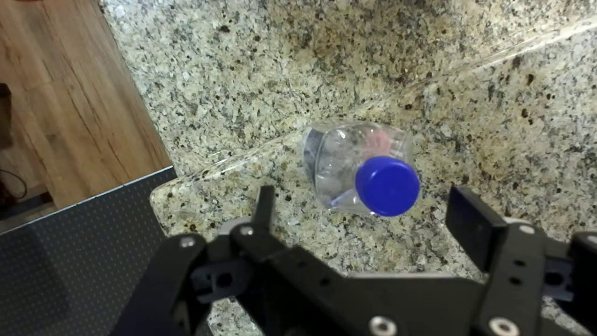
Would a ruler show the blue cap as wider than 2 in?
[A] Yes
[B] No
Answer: [B] No
